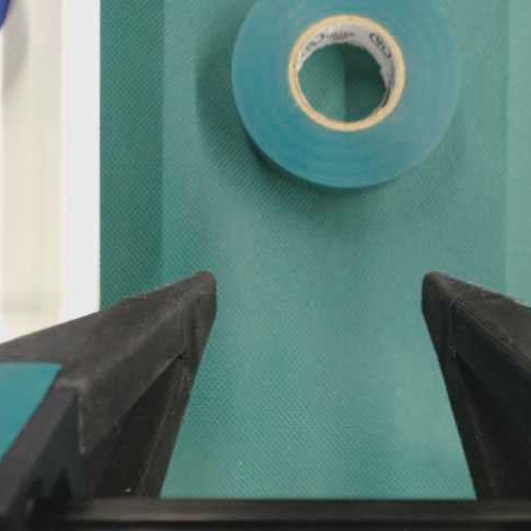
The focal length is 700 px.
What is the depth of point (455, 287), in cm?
14.7
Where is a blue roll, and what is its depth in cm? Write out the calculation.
Pixel: (346, 155)
Edge pixels: (235, 94), (458, 94)
Size in the image = 458 − 235 = 223 px
Real size ≈ 7.0 cm
Depth = focal length × real size / size in the image = 700 × 7.0 / 223 = 22.0 cm
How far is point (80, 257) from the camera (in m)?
0.192
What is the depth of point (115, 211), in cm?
23.3
